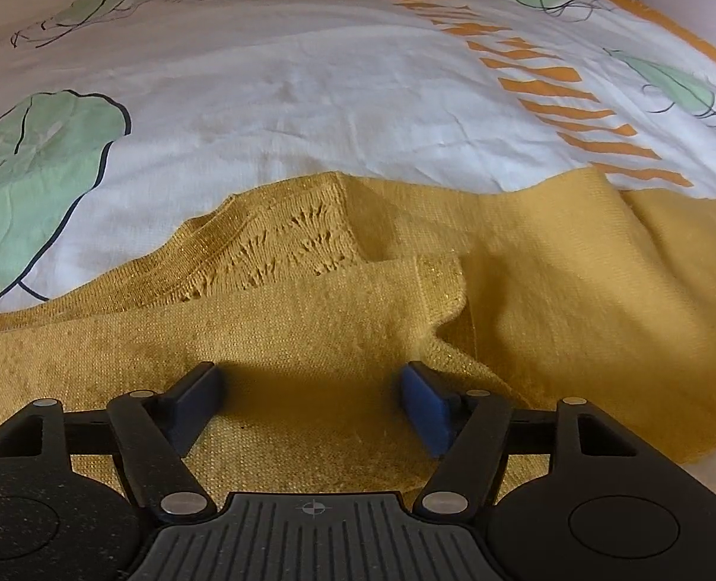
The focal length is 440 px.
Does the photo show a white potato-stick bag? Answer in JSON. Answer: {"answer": false}
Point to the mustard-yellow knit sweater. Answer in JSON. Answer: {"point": [555, 291]}
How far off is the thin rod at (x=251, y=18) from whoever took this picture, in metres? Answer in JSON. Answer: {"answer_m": null}
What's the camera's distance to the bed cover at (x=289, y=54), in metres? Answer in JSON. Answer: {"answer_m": 0.289}
